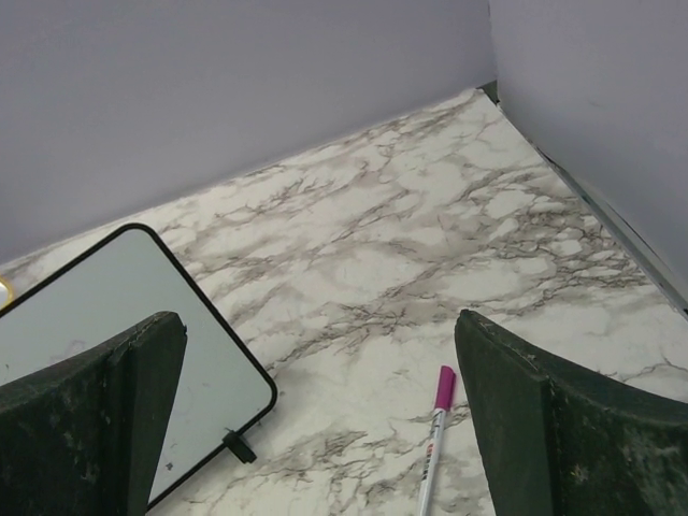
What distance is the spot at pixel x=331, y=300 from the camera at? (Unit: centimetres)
53.4cm
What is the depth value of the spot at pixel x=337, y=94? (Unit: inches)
28.9in
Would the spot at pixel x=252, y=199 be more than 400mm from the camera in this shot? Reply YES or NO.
YES
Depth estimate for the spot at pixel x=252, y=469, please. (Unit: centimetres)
42.3cm
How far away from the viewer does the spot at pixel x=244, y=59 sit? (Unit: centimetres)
67.6cm
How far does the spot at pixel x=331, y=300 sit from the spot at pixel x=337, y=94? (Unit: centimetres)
36.5cm
